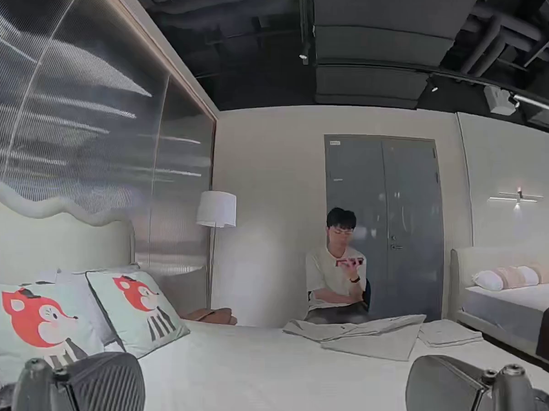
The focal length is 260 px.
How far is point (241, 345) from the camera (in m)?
1.06
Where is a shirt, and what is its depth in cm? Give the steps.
Location: (322, 270)
Edges: (306, 278), (365, 276)
Size in pixels = sqrt((365 - 306)^2 + (278 - 276)^2) = 59 px
Physical size: about 40.1 cm
Distance from the camera = focal length * physical size / size in pixels = 260 * 40.1 / 59 = 176.7 cm
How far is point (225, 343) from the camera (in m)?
1.08
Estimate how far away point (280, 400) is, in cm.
63.2
